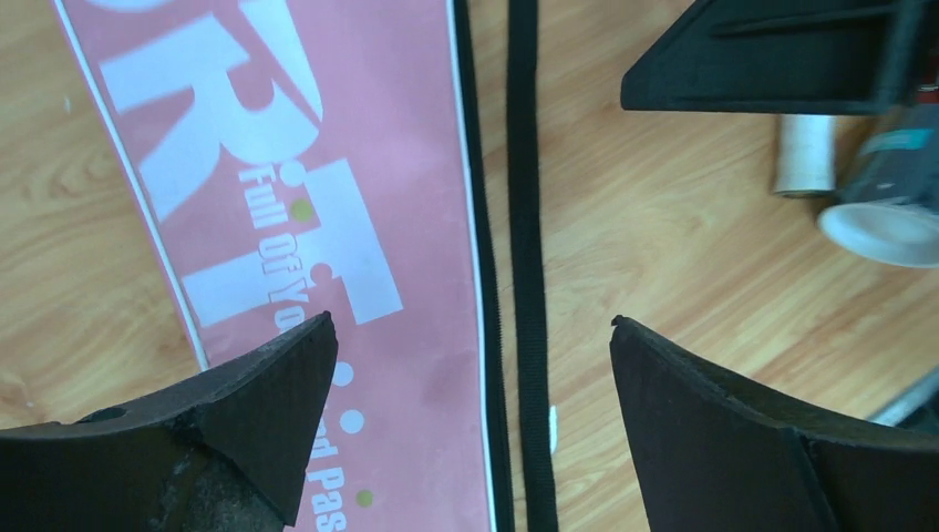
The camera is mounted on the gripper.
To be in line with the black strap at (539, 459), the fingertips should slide 4 centimeters to the right.
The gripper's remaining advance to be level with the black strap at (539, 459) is 1 centimeter.
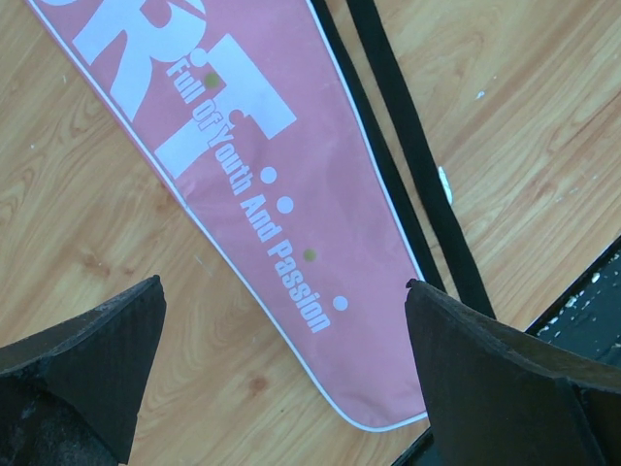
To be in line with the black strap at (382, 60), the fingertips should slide 7 centimeters to the right.
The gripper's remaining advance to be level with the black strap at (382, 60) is 22 centimeters.
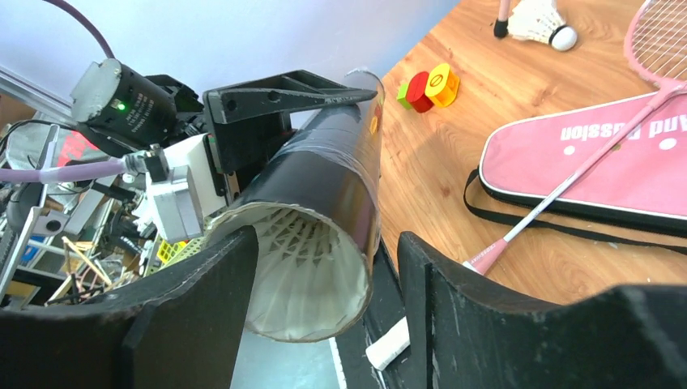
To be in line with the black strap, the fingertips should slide 19 centimeters to the right.
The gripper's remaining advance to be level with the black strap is 15 centimeters.
